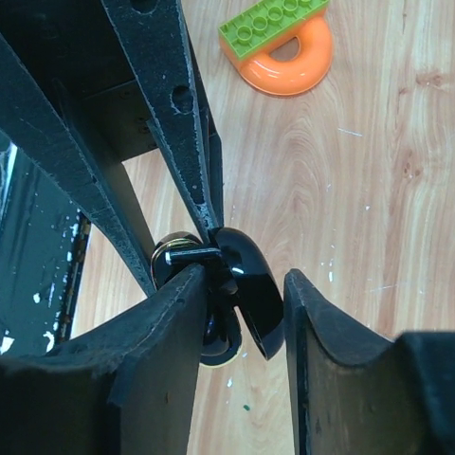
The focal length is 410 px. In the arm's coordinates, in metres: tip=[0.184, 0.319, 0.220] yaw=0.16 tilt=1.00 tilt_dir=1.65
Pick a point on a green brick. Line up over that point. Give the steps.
Green brick: pixel (267, 18)
Where the gripper would land: (225, 273)
Offset right in the image: about 0.033 m
Offset up in the image: about 0.213 m
Image right, in the arm's axes = (cos(yaw), sin(yaw)) = (cos(0.16), sin(0.16)) = (0.987, 0.159)
Image up, in the arm's axes = (-sin(yaw), cos(yaw)) = (-0.159, 0.987)
Move = offset right * image right + offset up * image up = 0.033 * (0.987, 0.159) + 0.213 * (-0.159, 0.987) = (-0.001, 0.215) m
Target = tip + move = (0.184, 0.319) + (-0.001, 0.215) = (0.183, 0.534) m
Length of the move = sqrt((-0.001)^2 + 0.215^2) = 0.215 m
Lined up before the move (within 0.02 m)? 0.215 >= 0.02, so no
